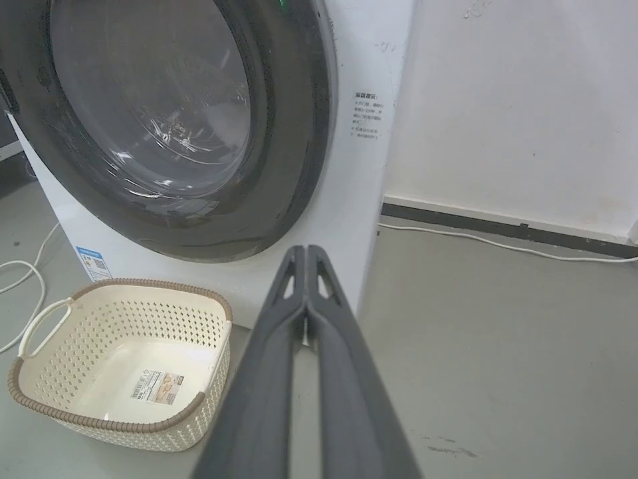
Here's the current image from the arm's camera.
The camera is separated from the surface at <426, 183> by 0.929 m.
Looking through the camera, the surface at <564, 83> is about 0.712 m away.
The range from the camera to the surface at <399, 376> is 0.619 m.
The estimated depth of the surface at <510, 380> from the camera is 0.624 m.
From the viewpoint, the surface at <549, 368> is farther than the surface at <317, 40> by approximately 0.378 m.
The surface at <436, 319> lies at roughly 0.731 m from the camera.
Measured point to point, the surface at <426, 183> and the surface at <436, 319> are 0.388 m apart.
